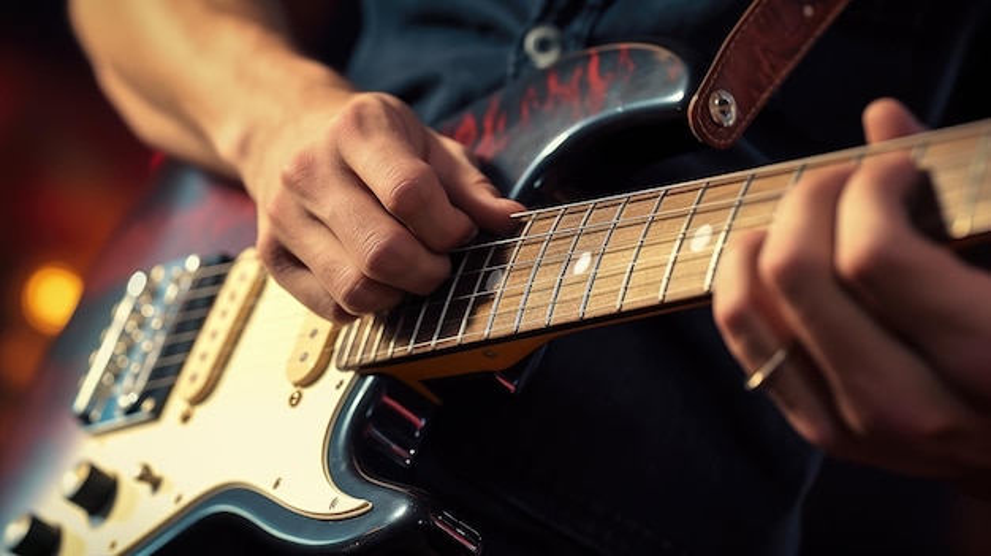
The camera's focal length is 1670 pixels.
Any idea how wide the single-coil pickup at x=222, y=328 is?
I'd say 0.016 metres.
